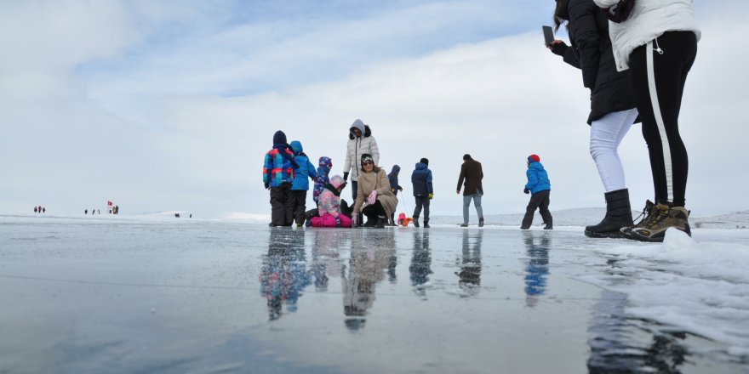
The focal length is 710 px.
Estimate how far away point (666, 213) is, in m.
2.39
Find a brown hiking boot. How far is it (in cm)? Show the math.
Location: (661, 223)
Edge pixels: (626, 237), (688, 212)
Size in pixels = √((688 − 626)² + (237 − 212)²) = 67 px
Actual size ≈ 22.4 cm
Depth = focal length × actual size ÷ size in pixels = 710 × 22.4 ÷ 67 = 237.4 cm
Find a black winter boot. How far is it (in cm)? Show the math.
Location: (613, 216)
Edge pixels: (599, 237), (628, 190)
Size in pixels = √((628 − 599)² + (237 − 190)²) = 55 px
Actual size ≈ 22.3 cm
Depth = focal length × actual size ÷ size in pixels = 710 × 22.3 ÷ 55 = 287.9 cm
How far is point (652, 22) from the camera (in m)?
2.39
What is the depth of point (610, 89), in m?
2.88
